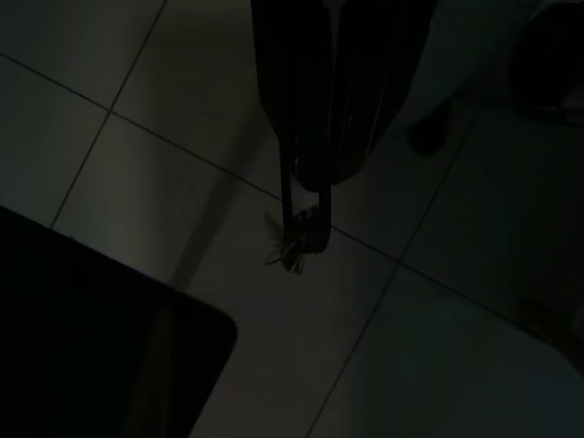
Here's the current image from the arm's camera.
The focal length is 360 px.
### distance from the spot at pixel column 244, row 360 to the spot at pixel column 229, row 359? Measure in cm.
2.9

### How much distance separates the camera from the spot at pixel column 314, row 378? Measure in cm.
72.9

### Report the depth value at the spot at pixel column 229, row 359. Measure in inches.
28.1

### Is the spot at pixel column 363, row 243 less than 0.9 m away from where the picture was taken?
Yes.

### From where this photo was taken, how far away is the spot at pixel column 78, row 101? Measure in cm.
65.1

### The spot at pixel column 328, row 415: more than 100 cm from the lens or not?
No.

